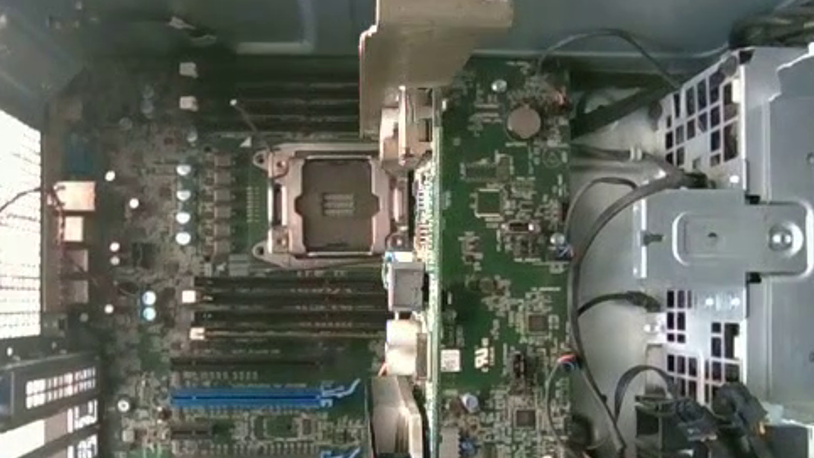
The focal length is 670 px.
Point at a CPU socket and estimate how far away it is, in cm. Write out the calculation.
Pixel: (335, 207)
Edge pixels: (331, 144), (331, 262)
Apparent span = 262 - 144 = 118 px
True span ~ 7.2 cm
Depth = focal length * true span / apparent span = 670 * 7.2 / 118 = 40.9 cm
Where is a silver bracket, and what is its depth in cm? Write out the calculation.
Pixel: (703, 239)
Edge pixels: (637, 239), (806, 239)
Apparent span = 806 - 637 = 169 px
True span ~ 8.6 cm
Depth = focal length * true span / apparent span = 670 * 8.6 / 169 = 34.1 cm
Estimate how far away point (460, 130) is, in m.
0.408
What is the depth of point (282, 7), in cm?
34.7
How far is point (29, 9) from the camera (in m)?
0.294
